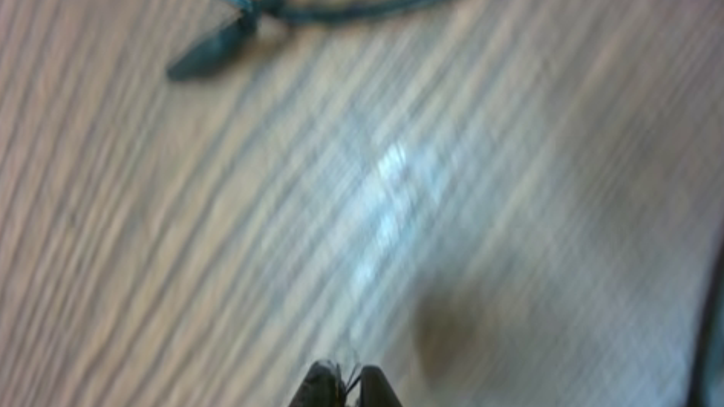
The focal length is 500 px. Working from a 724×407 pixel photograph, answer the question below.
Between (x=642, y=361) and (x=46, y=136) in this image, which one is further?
(x=46, y=136)

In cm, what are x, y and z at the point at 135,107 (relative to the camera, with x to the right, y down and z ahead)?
(-7.5, -3.2, 16.3)

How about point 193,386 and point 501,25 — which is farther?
point 193,386

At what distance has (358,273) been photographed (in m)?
0.143

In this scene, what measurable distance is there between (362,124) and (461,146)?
0.029 meters

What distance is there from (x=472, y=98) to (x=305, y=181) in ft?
0.173

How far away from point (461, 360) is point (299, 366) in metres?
0.049

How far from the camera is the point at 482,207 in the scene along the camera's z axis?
133mm

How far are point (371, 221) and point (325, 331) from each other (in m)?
0.036

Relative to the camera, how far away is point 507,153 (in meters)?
0.130

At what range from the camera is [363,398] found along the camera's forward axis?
77 millimetres

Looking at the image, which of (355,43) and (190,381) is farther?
(190,381)

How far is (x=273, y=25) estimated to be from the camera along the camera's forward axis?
0.484 ft

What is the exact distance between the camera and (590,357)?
0.127 m

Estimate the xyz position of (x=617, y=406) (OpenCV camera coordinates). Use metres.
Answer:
(0.065, 0.052, 0.126)

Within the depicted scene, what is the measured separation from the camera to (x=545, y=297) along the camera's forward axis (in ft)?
0.424

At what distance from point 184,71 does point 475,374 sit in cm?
12.6

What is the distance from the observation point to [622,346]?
0.409ft

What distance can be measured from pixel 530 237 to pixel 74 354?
16.2cm

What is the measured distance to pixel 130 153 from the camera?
0.165m

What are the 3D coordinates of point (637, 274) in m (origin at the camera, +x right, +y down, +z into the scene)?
(0.068, 0.018, 0.123)
